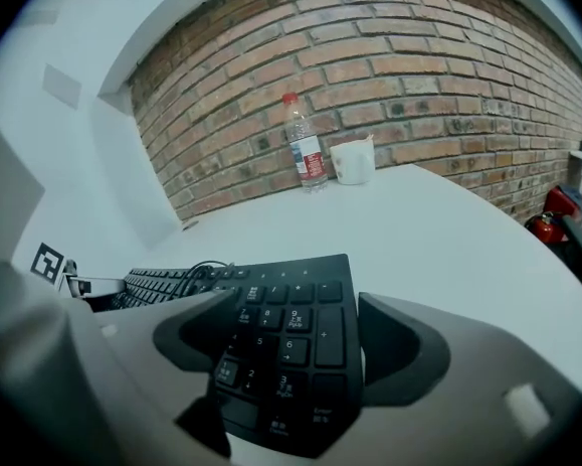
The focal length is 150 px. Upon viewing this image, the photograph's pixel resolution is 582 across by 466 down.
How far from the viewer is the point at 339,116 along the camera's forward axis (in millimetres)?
302

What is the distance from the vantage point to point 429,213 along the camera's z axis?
0.153 m

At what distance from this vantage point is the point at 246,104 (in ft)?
1.048

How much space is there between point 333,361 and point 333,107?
0.441 metres

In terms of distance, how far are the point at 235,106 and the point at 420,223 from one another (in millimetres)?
488

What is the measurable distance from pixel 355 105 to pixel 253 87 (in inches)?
10.37

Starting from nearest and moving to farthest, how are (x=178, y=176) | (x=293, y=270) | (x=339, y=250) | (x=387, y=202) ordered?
(x=293, y=270)
(x=339, y=250)
(x=387, y=202)
(x=178, y=176)

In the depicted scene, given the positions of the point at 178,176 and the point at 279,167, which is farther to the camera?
the point at 178,176

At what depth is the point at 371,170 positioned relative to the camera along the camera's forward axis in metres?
0.287

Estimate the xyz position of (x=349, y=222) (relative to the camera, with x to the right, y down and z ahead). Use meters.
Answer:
(0.081, -0.013, 0.202)

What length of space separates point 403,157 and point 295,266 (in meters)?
0.420

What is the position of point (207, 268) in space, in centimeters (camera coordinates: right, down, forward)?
(-8.2, 3.5, 13.9)

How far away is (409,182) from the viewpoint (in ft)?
0.785

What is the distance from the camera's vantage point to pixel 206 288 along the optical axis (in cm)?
12.4

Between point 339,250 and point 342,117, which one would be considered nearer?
point 339,250

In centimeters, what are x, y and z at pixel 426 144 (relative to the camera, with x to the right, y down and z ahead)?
(36.1, -23.0, 28.2)

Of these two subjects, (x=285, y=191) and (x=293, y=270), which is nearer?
(x=293, y=270)

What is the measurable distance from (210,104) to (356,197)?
1.557 ft

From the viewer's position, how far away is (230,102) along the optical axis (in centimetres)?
32.0

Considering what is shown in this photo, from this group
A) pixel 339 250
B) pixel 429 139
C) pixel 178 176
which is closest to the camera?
pixel 339 250

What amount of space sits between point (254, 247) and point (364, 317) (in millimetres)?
185

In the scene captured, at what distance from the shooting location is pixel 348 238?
0.178 meters

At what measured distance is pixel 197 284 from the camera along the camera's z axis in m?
0.130
